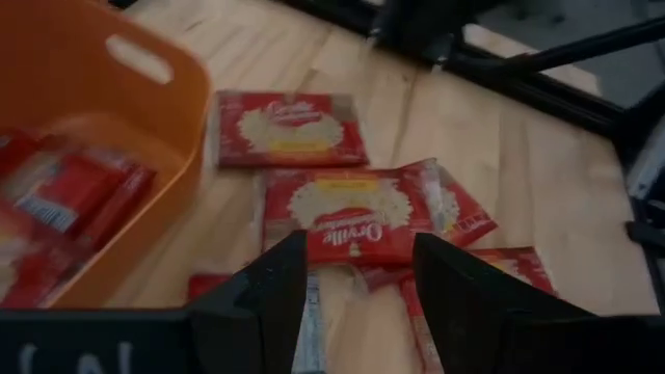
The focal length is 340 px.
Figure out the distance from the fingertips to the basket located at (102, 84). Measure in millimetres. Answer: 310 millimetres.
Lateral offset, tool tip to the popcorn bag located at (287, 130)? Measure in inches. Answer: Estimate: 2.5 inches left.
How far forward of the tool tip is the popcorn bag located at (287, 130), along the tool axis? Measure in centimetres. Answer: 26.6 centimetres ahead.
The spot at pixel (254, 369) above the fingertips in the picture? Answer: No.
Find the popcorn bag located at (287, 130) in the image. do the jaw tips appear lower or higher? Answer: In the image, the jaw tips appear lower than the popcorn bag located at (287, 130).
